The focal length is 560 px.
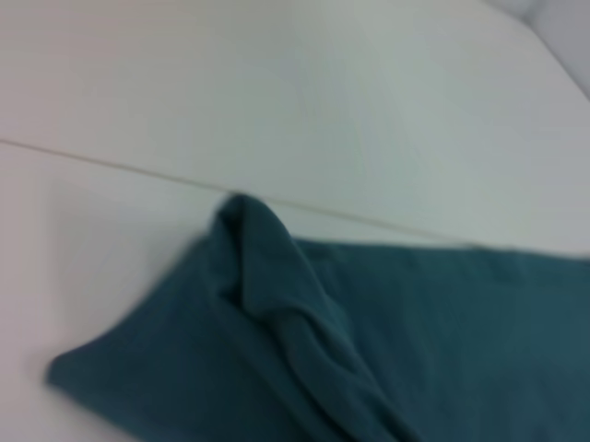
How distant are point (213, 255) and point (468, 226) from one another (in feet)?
0.77

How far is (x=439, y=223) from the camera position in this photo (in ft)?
1.37

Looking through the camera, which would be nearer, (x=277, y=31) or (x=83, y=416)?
(x=83, y=416)

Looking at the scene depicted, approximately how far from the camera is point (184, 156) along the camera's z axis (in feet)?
1.08

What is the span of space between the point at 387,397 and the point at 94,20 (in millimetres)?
296

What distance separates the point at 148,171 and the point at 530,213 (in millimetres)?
355

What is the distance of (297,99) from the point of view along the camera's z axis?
0.43 metres

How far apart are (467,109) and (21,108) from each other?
0.45 metres

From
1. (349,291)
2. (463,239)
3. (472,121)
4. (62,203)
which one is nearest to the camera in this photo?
(62,203)

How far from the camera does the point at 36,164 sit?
0.894 feet

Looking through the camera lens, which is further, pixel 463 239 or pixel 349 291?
pixel 463 239

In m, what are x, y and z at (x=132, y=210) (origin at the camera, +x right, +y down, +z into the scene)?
(-0.079, -0.008, 0.282)

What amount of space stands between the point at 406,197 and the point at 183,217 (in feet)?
0.62

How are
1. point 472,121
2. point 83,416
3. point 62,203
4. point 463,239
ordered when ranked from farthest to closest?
point 472,121, point 463,239, point 62,203, point 83,416

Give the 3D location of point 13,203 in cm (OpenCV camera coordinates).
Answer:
(-12.2, -1.0, 25.2)

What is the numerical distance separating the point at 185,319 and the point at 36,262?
0.07 m

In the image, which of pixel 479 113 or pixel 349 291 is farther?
pixel 479 113

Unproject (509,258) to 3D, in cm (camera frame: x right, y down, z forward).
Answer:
(16.7, 2.5, 42.9)

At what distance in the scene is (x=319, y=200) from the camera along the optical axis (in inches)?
14.37

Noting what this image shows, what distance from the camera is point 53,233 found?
25.2 centimetres

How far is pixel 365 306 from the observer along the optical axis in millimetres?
316

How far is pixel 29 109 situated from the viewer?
293 millimetres

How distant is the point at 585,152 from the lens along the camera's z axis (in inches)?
27.29
